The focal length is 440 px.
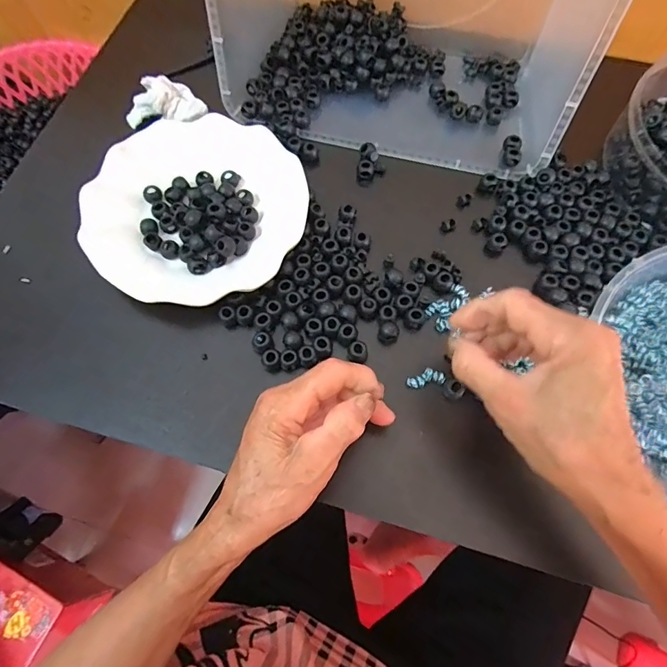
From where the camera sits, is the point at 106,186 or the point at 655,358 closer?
the point at 655,358

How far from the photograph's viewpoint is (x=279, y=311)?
0.338 m

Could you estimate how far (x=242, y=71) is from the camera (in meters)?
0.399

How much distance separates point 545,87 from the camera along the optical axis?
0.412m

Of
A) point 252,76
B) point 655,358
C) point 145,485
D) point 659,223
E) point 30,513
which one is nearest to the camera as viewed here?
point 655,358

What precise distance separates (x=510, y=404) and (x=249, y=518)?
6.11 inches

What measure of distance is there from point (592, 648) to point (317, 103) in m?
1.102

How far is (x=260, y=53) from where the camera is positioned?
41.8 centimetres

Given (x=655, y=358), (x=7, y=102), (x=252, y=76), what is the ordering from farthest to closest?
1. (x=7, y=102)
2. (x=252, y=76)
3. (x=655, y=358)

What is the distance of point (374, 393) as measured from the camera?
0.279 metres

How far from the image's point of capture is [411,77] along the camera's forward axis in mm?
436

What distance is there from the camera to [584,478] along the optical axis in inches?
8.21

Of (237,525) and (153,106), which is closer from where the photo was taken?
(237,525)

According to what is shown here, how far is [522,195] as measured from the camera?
1.238 feet

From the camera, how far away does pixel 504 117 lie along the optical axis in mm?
416

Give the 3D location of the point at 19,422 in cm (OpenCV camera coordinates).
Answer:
(-71.2, 20.3, 99.6)

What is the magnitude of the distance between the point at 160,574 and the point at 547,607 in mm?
379

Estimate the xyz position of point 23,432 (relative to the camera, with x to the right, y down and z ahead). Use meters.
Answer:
(-0.706, 0.226, 1.001)

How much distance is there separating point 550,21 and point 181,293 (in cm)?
43.6

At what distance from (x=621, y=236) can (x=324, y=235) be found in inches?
9.65

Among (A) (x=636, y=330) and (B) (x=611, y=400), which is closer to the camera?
(B) (x=611, y=400)

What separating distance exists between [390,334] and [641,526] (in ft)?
0.612

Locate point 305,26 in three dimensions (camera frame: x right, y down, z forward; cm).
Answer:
(-2.8, -30.4, 43.4)
